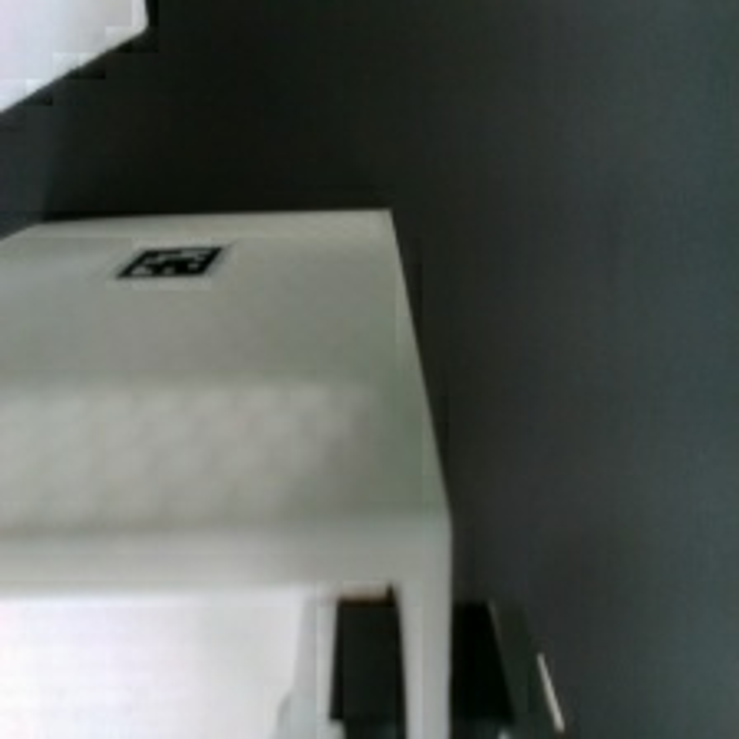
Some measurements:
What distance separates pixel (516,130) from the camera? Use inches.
around 6.7 in
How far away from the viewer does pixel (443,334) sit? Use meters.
around 0.181 m
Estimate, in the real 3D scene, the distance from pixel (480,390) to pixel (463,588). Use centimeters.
around 4.4 cm
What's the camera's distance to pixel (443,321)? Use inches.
around 7.1 in
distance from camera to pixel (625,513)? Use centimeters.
around 19.3 cm
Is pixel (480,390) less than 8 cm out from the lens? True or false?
false
